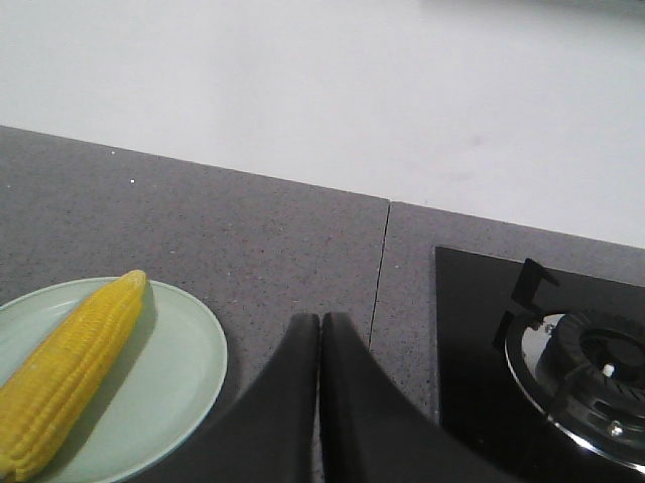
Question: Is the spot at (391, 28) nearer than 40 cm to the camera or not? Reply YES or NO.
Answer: NO

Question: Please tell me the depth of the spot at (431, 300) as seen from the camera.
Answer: 50.9 cm

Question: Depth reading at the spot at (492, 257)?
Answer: 59.1 cm

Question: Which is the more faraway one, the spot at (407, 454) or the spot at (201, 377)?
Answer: the spot at (201, 377)

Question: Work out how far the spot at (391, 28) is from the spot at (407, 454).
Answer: 58.3 cm

